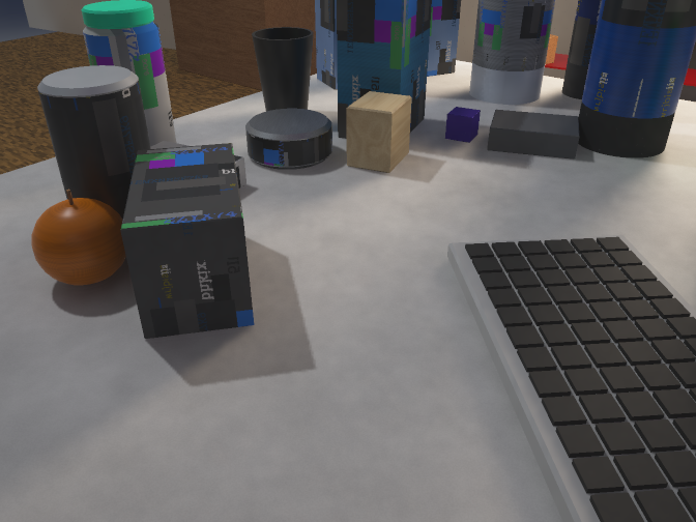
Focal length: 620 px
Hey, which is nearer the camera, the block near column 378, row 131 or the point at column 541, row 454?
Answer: the point at column 541, row 454
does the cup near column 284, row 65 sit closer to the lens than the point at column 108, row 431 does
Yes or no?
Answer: no
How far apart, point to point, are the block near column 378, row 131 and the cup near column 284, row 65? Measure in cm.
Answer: 16.8 cm
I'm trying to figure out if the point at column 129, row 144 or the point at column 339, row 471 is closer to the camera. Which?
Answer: the point at column 339, row 471
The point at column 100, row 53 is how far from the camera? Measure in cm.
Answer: 55.0 cm
